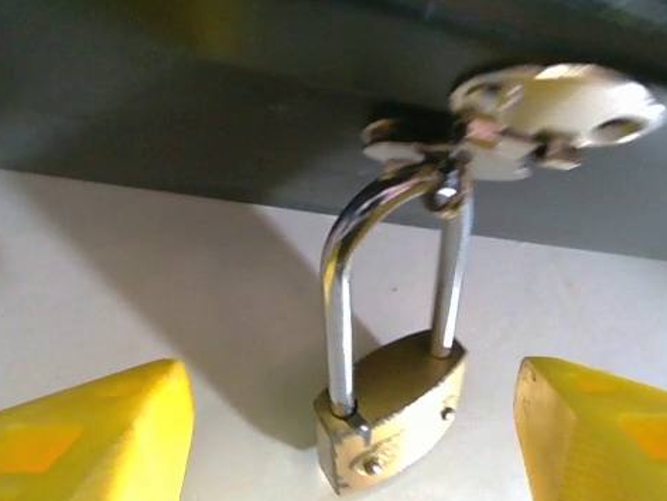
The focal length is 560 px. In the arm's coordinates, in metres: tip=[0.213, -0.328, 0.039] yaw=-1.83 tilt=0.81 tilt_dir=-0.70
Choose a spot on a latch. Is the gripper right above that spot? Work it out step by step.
Latch: at (513, 118)
Going straight down, the gripper lands at: (349, 386)
Error right in the picture ≈ -0.004 m
Error up in the picture ≈ 0.030 m
Picture right, in the arm's axes = (cos(yaw), sin(yaw)) = (cos(-1.83), sin(-1.83)) = (-0.256, -0.967)
Picture up, in the arm's axes = (-sin(yaw), cos(yaw)) = (0.967, -0.256)
Move = error right * picture right + error up * picture up = -0.004 * (-0.256, -0.967) + 0.030 * (0.967, -0.256) = (0.030, -0.004) m
Goal = tip + move = (0.213, -0.328) + (0.030, -0.004) = (0.243, -0.332) m
Distance to move = sqrt(0.030^2 + (-0.004)^2) = 0.030 m
Lined up (within 0.02 m)? 0.030 >= 0.02, so no
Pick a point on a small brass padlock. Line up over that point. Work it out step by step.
Small brass padlock: at (393, 415)
Going straight down, the gripper lands at: (349, 386)
Error right in the picture ≈ 0.007 m
Error up in the picture ≈ -0.004 m
Picture right, in the arm's axes = (cos(yaw), sin(yaw)) = (cos(-1.83), sin(-1.83)) = (-0.256, -0.967)
Picture up, in the arm's axes = (-sin(yaw), cos(yaw)) = (0.967, -0.256)
Move = error right * picture right + error up * picture up = 0.007 * (-0.256, -0.967) + (-0.004) * (0.967, -0.256) = (-0.006, -0.006) m
Goal = tip + move = (0.213, -0.328) + (-0.006, -0.006) = (0.207, -0.334) m
Distance to move = sqrt((-0.006)^2 + (-0.006)^2) = 0.008 m
Lined up before the move (within 0.02 m)? 0.008 < 0.02, so yes
